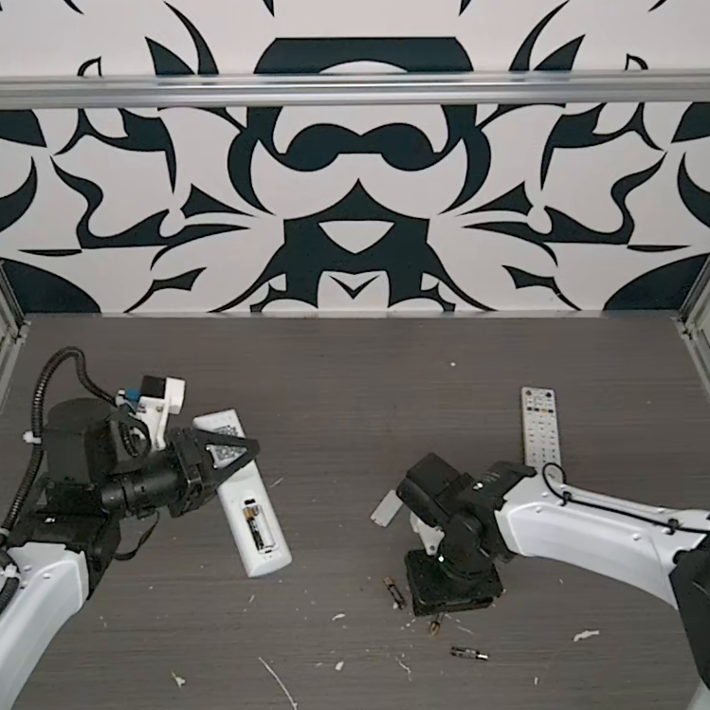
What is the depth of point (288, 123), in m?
1.016
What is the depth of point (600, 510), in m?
0.580
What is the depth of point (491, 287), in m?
1.228
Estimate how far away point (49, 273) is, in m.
1.213
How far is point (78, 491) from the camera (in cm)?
65.5
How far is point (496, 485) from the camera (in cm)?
66.7
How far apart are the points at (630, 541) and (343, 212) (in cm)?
72.1
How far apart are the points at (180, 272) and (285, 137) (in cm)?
29.9
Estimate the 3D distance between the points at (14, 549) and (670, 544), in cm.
50.7
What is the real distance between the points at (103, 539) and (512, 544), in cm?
36.4
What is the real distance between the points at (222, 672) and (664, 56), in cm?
96.8
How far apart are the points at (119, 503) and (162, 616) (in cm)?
26.8
